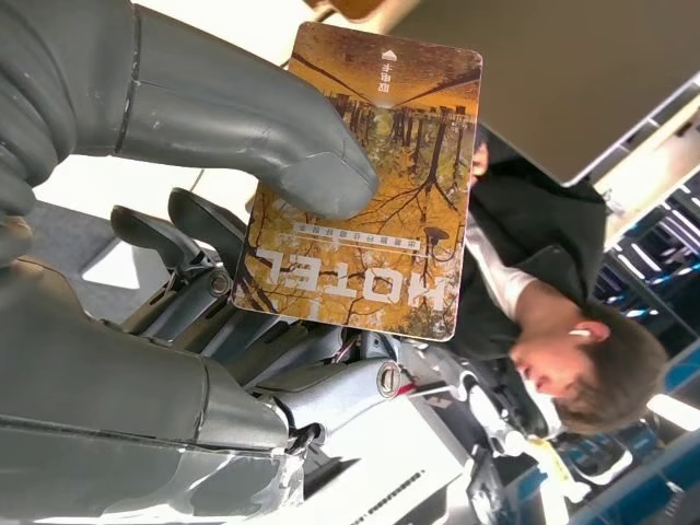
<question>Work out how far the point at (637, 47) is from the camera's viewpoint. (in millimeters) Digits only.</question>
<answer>303</answer>
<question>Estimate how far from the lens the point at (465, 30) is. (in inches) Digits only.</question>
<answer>15.2</answer>
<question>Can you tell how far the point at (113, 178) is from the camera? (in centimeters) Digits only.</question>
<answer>36.9</answer>
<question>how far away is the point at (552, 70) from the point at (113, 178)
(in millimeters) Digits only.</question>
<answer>338</answer>
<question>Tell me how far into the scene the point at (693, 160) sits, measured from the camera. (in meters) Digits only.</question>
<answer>2.373</answer>
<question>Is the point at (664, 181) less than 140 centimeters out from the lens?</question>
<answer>No</answer>
